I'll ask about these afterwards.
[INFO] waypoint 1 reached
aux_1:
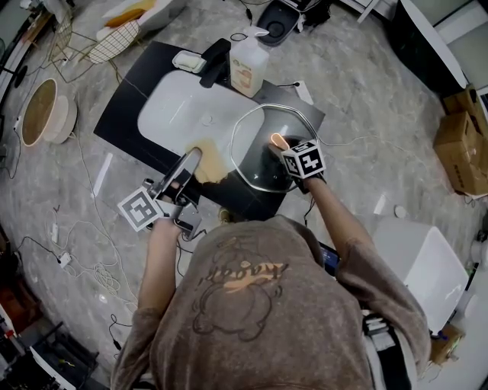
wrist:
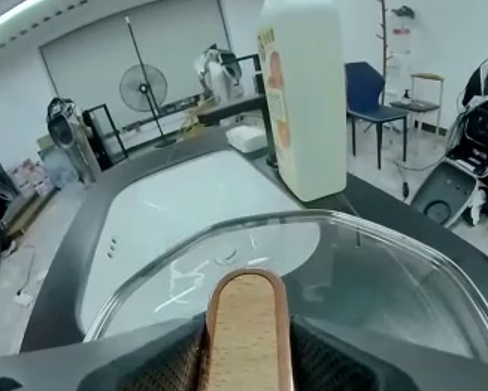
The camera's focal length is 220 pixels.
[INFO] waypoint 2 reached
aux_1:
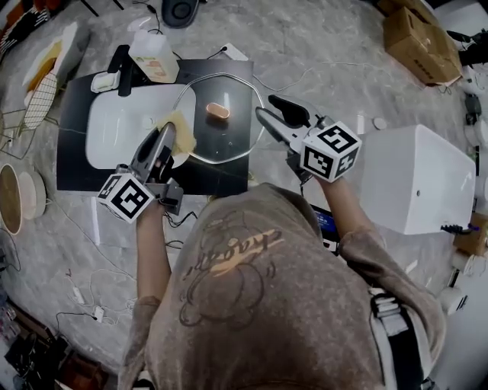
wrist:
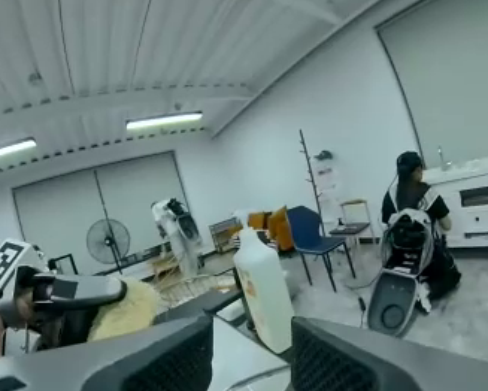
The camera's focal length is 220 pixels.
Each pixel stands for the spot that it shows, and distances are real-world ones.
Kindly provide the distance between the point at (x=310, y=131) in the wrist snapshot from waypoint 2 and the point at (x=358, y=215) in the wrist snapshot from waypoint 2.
1.45 meters
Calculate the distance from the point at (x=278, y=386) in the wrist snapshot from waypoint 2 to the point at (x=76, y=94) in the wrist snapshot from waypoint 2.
3.40 meters
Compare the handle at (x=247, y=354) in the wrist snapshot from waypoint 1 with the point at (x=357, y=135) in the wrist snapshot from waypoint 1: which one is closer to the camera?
the handle at (x=247, y=354) in the wrist snapshot from waypoint 1
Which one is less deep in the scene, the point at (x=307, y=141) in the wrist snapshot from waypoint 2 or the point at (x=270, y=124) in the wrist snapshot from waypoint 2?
the point at (x=307, y=141) in the wrist snapshot from waypoint 2
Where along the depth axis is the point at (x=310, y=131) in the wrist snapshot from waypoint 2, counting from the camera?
3.20 meters
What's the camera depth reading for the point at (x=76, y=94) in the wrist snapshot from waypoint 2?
2.37 meters
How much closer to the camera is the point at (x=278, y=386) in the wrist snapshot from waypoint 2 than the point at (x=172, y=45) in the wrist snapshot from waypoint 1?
3.46 meters
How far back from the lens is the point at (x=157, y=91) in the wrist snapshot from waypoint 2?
2.99 meters
